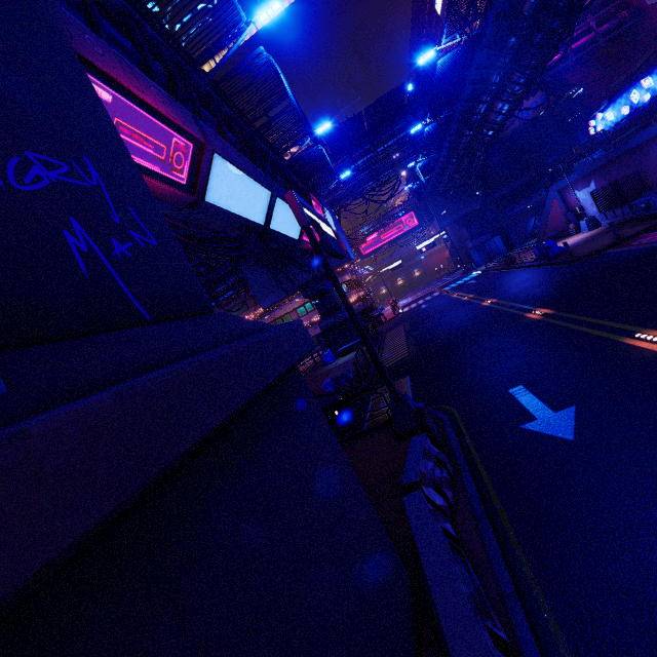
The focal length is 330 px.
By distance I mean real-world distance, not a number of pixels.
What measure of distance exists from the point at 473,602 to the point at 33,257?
15.9ft

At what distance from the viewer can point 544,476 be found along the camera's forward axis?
5371mm

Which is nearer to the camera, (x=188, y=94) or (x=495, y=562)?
(x=495, y=562)

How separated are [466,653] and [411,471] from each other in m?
2.80

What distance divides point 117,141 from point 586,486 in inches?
307

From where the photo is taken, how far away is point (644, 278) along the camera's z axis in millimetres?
11359

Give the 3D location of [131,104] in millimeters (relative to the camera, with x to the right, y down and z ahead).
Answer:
(-3866, -4412, 6461)

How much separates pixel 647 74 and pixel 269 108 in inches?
1524

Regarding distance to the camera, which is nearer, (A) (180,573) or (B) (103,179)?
(A) (180,573)

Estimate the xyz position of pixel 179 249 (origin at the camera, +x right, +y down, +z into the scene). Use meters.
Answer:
(-1.81, -0.95, 3.98)

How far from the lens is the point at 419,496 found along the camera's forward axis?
4.72 metres

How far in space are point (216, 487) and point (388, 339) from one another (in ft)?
83.3

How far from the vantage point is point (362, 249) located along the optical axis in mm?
67062

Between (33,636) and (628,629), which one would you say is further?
(628,629)

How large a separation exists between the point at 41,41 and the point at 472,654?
7052 millimetres

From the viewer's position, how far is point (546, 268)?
21.7 m

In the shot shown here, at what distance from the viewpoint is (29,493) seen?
43.3 inches

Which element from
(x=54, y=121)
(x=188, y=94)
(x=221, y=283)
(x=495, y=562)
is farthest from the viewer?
(x=221, y=283)

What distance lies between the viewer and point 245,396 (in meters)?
2.49

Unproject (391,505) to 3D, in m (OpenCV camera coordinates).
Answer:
(1.21, 3.40, 6.31)

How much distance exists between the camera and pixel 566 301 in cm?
1329

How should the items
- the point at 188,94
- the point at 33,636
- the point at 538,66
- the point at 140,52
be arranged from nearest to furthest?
the point at 33,636
the point at 140,52
the point at 188,94
the point at 538,66

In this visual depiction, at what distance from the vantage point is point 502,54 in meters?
17.1
